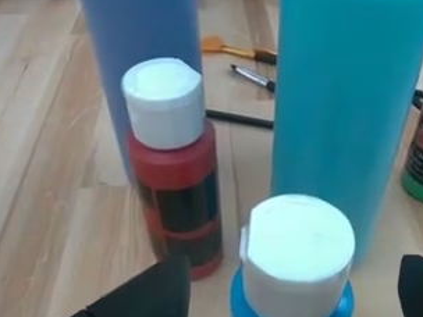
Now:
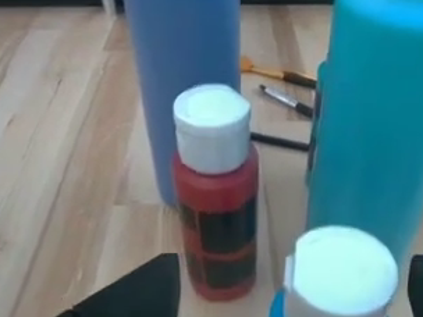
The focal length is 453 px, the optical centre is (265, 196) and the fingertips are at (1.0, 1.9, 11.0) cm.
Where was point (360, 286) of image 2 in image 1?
[316, 252]
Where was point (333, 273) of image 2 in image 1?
[289, 240]
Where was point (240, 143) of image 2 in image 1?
[193, 117]
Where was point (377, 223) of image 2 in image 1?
[341, 195]
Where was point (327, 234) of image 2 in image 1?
[282, 202]
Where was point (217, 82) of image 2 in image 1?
[169, 57]
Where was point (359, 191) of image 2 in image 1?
[321, 163]
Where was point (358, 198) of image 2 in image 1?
[320, 170]
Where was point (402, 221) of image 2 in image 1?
[366, 192]
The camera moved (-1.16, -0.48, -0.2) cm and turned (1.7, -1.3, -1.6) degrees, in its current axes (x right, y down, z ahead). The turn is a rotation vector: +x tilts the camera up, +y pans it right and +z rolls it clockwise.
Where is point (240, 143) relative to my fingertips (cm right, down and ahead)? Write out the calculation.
Same point in image 1: (193, 117)
Lens distortion: small
Without the rotation = (193, 117) rotated by (-1.7, 1.3, 1.6) degrees = (206, 129)
Shift in x = 206 - 240 = -34 px
Pixels from centre = 206 - 265 = -59 px
Depth = (focal length * move right - pixels from centre * move ahead) / shift = (453 * (-1.16) - (-59) * (-0.2)) / (-34) = (-525.48 - 11.8) / (-34) = -537.28 / (-34) = 15.8 cm
Right of the camera = (x - centre x) * depth / focal length = (240 - 265) * 15.8 / 453 = -0.9 cm
Down from the camera = (y - centre y) * depth / focal length = (143 - 196) * 15.8 / 453 = -1.8 cm
Offset = (right, down, depth) - fingertips = (-0.9, -1.8, 15.8) - (1.0, 1.9, 11.0) = (-1.9, -3.7, 4.8) cm
Would the fingertips close on that exact spot? no
